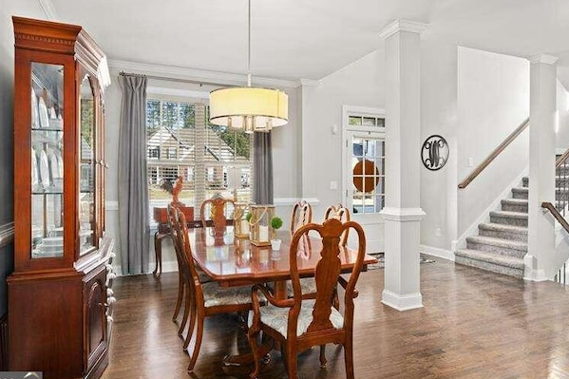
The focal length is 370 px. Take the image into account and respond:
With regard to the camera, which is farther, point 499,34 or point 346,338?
point 499,34

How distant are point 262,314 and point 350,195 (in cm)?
398

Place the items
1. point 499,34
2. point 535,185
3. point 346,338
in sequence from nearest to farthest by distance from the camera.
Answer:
point 346,338
point 499,34
point 535,185

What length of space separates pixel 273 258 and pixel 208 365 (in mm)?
824

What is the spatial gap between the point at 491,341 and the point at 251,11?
337cm

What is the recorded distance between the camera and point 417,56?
3.56 meters

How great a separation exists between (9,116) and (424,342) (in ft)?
10.6

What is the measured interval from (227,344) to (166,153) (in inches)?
120

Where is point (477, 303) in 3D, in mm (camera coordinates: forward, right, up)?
(3658, 1937, -1145)

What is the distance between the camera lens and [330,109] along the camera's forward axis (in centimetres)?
580

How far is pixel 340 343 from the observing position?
2.08m

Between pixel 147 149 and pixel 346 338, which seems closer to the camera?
pixel 346 338

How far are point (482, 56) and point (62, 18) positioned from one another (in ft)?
19.4

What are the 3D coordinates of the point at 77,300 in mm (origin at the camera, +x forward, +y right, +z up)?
(2101, -1185, -636)

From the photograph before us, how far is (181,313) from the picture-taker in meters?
3.41

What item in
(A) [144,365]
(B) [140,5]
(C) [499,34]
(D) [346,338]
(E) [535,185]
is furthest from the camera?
(E) [535,185]

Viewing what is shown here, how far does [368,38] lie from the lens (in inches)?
154

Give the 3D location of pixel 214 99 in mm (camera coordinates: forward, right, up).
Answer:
(2903, -557, 716)

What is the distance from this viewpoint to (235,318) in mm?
3317

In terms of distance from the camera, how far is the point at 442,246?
230 inches

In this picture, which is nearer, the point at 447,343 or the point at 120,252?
the point at 447,343

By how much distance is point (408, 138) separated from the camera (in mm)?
3521

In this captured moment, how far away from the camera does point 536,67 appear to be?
14.9 feet
